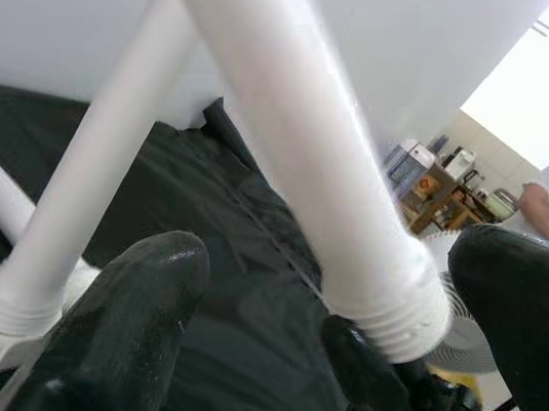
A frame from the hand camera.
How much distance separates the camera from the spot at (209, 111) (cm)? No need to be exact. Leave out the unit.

80

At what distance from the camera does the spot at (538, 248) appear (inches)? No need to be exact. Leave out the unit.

3

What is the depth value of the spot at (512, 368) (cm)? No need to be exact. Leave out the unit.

8

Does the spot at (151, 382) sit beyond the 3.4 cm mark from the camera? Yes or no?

yes

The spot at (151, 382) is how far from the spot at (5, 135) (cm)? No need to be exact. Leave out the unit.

48

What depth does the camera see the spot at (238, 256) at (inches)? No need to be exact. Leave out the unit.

22

